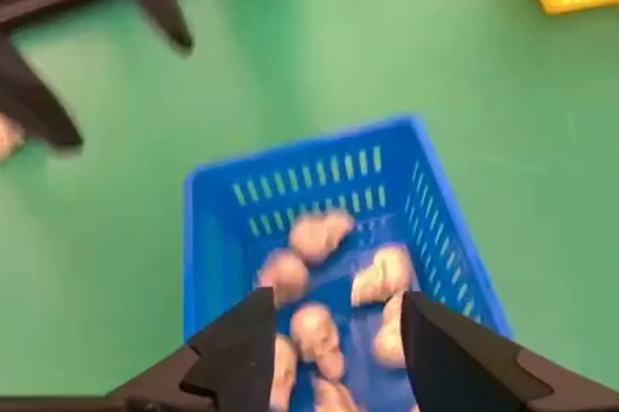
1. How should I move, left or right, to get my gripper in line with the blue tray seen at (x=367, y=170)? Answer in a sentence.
To reach the blue tray seen at (x=367, y=170), the hand has to go right.
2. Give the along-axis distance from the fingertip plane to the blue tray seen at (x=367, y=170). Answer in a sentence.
The approach depth from the fingertips to the blue tray seen at (x=367, y=170) is about 11.7 centimetres.
